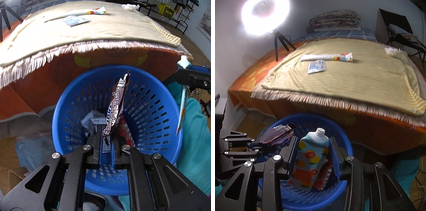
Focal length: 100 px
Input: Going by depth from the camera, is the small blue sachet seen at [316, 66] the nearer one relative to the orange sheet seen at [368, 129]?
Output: no
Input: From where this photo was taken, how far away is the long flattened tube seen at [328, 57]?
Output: approximately 32.9cm
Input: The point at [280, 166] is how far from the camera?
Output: approximately 6.6cm
